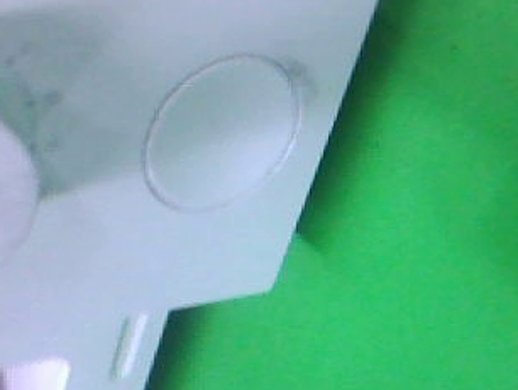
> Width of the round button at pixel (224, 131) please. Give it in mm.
About 33 mm, judging by the image.
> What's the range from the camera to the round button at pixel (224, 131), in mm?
It's roughly 157 mm from the lens.
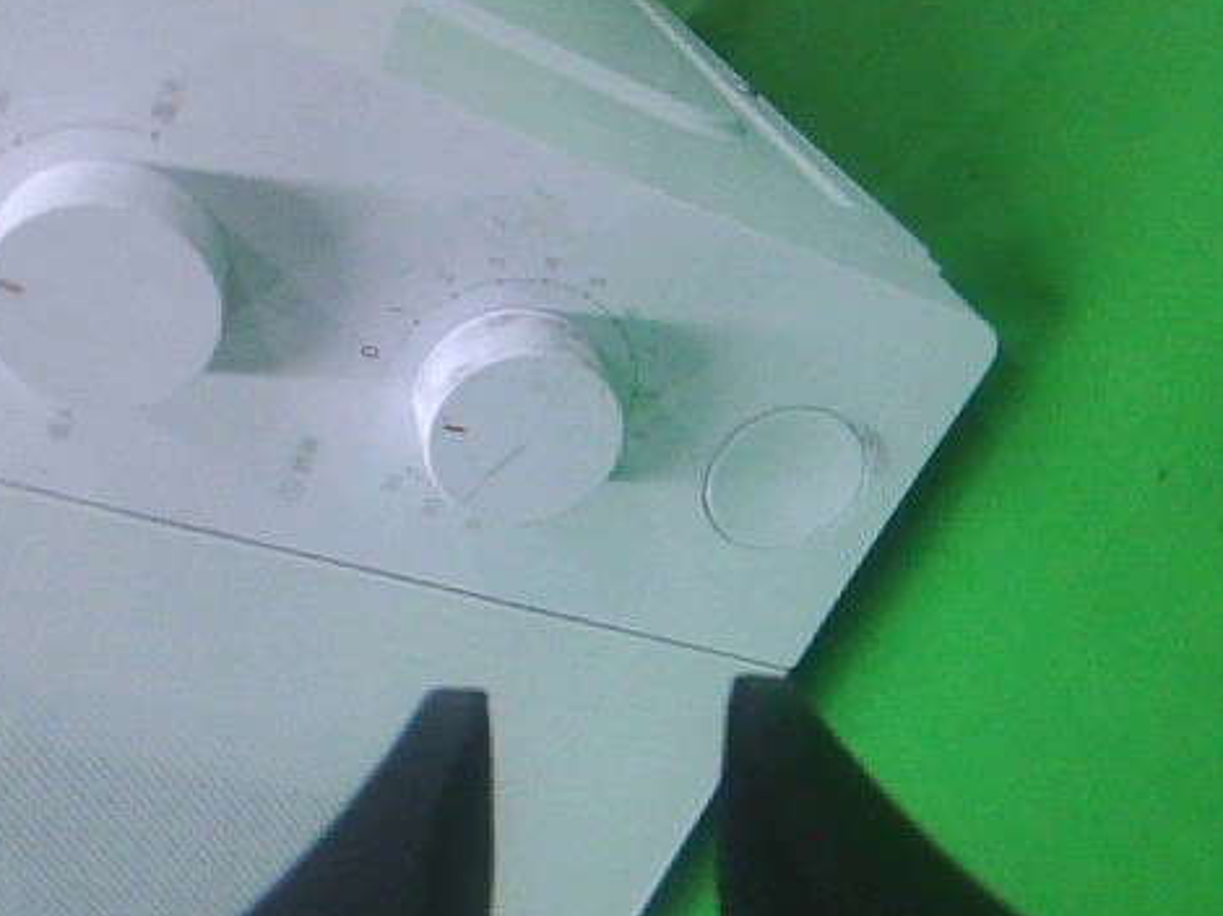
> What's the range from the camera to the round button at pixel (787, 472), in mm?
It's roughly 263 mm from the lens.
